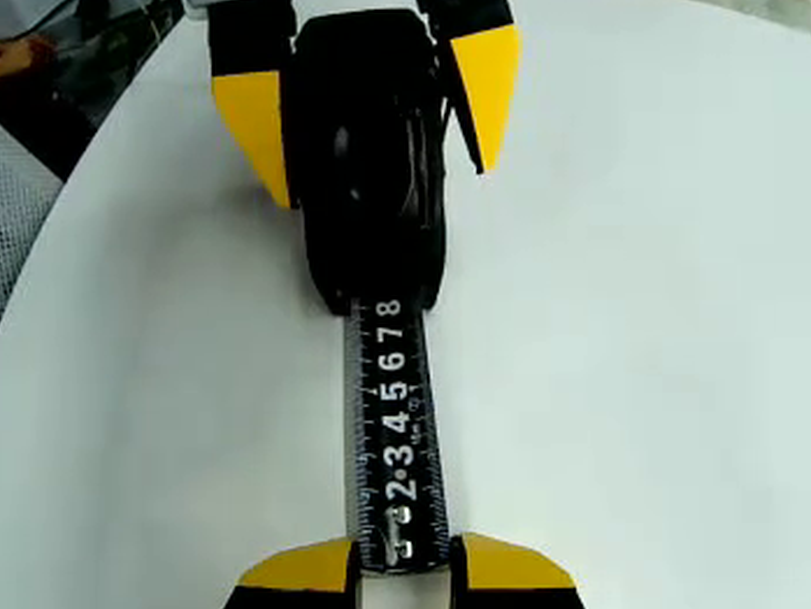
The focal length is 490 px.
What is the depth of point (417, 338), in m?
0.154
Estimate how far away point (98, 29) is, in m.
0.814
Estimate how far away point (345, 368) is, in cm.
15.7
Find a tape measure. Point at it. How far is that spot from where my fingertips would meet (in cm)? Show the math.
Where the fingertips would meet: at (425, 519), depth ≈ 12.5 cm
Tape measure: at (393, 431), depth ≈ 13.5 cm
Forward = object depth - fingertip depth = 13.5 - 12.5 = 1.0 cm
Right of the fingertips ≈ -0.9 cm
Down from the fingertips ≈ -2.3 cm
Distance = √(forward² + right² + down²) = √(1.0² + (-0.9)² + (-2.3)²) = 2.7 cm
